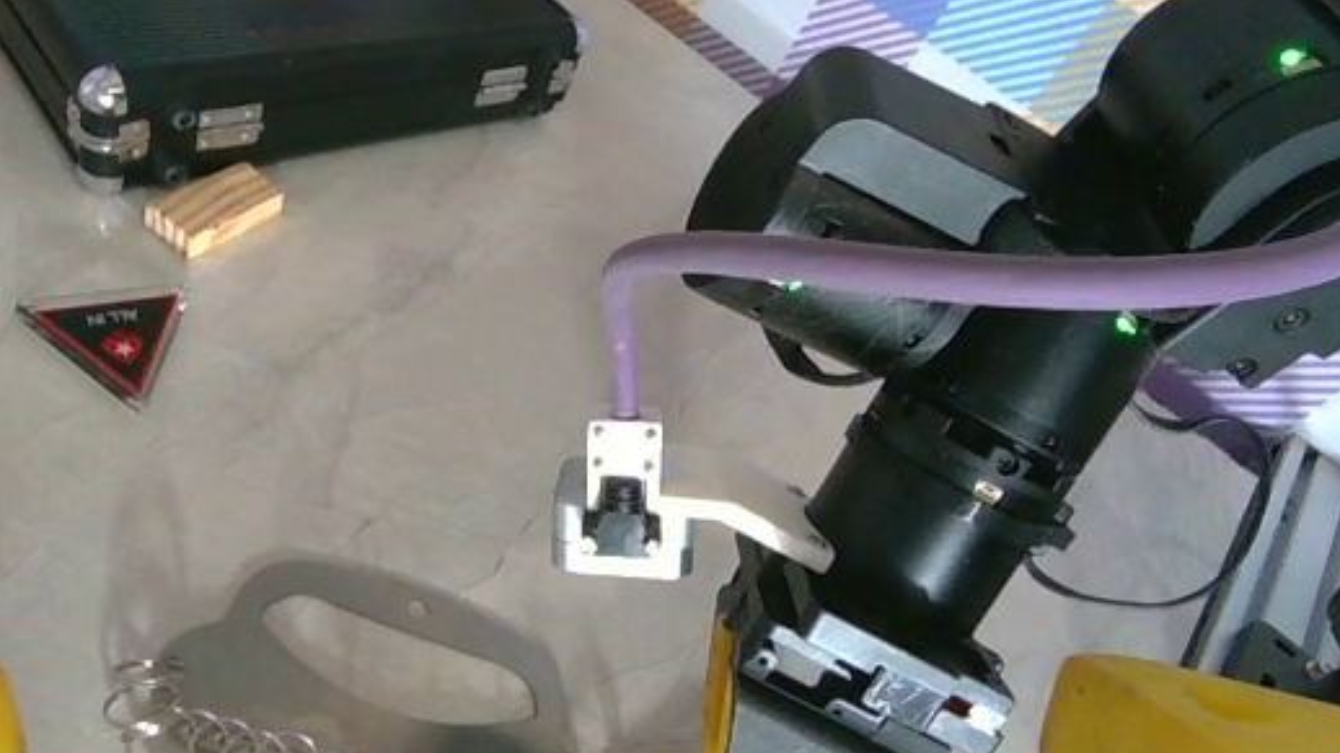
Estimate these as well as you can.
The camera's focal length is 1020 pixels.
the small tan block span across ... 32 mm
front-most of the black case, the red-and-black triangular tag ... the red-and-black triangular tag
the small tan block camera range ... 472 mm
